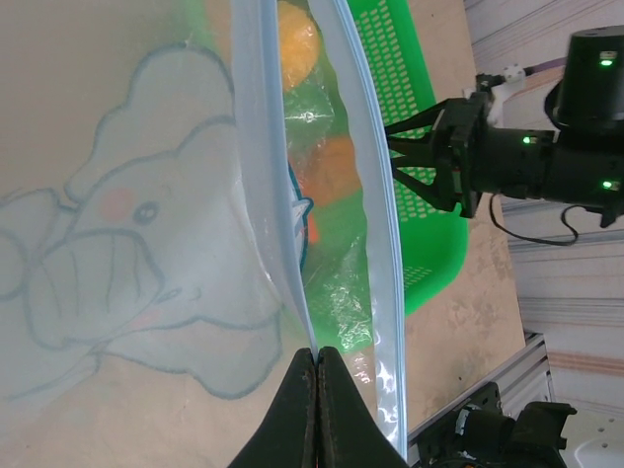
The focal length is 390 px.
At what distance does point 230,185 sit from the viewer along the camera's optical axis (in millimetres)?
360

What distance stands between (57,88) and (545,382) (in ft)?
2.84

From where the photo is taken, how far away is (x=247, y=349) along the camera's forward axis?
36.4cm

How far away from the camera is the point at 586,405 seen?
702 mm

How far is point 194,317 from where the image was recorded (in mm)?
338

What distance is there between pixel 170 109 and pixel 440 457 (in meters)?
0.52

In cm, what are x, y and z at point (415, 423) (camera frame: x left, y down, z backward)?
(-13.1, 24.0, -48.8)

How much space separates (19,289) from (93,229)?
63 millimetres

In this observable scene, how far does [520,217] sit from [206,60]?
64.9cm

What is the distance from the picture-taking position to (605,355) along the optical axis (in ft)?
2.19

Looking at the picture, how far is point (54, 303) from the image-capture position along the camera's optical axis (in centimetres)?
27.7

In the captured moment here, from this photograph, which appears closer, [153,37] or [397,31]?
[153,37]

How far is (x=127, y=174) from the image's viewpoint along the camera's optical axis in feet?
1.05

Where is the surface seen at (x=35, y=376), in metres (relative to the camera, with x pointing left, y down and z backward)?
(0.195, 0.101, -0.268)

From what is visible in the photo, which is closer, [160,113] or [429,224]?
[160,113]

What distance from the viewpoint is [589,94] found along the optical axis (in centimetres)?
26.7

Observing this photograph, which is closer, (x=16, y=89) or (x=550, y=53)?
(x=16, y=89)

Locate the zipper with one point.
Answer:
(378, 215)
